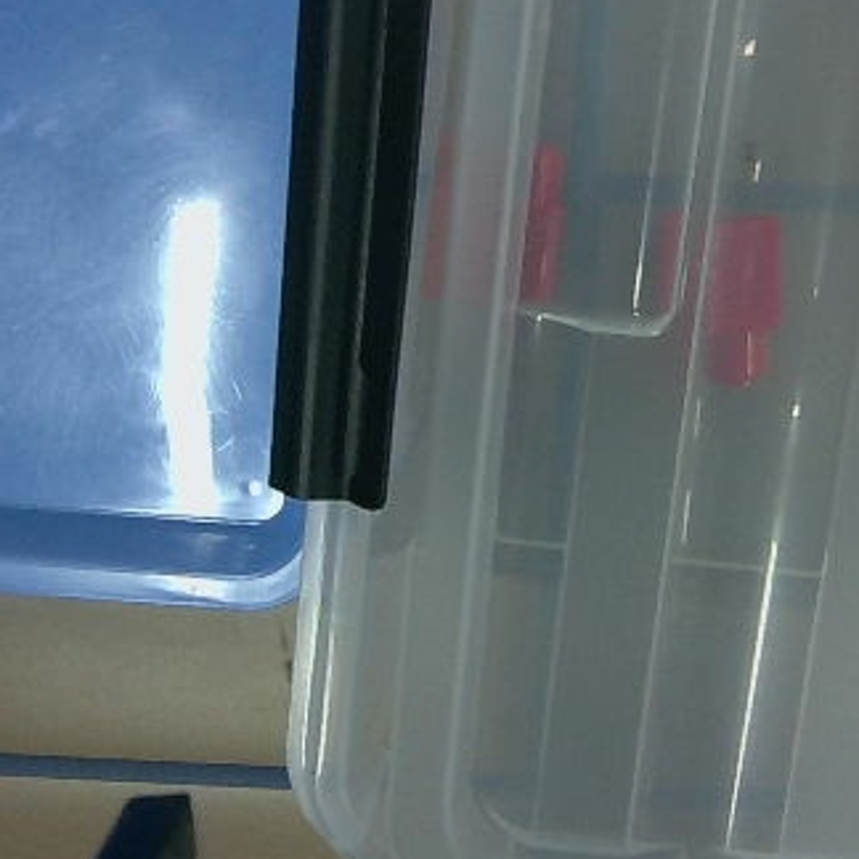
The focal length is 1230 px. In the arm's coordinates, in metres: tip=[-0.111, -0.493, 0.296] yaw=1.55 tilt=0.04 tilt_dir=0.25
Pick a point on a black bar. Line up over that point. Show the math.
Black bar: at (356, 133)
Where the gripper would land: (499, 408)
Error right in the image ≈ -0.034 m
Error up in the image ≈ 0.092 m
Image right, in the arm's axes = (cos(yaw), sin(yaw)) = (cos(1.55), sin(1.55)) = (0.021, 1.000)
Image up, in the arm's axes = (-sin(yaw), cos(yaw)) = (-1.000, 0.021)
Move = error right * image right + error up * image up = -0.034 * (0.021, 1.000) + 0.092 * (-1.000, 0.021) = (-0.093, -0.032) m
New position = tip + move = (-0.111, -0.493) + (-0.093, -0.032) = (-0.204, -0.525) m
Distance to move = sqrt((-0.093)^2 + (-0.032)^2) = 0.098 m
Lined up to begin with (within 0.02 m)? 0.098 >= 0.02, so no
